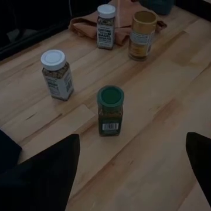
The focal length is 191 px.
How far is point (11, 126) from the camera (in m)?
0.389
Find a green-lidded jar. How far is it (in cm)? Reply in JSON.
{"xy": [110, 110], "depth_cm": 30.7}
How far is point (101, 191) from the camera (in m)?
0.327
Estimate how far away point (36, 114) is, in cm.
40.8
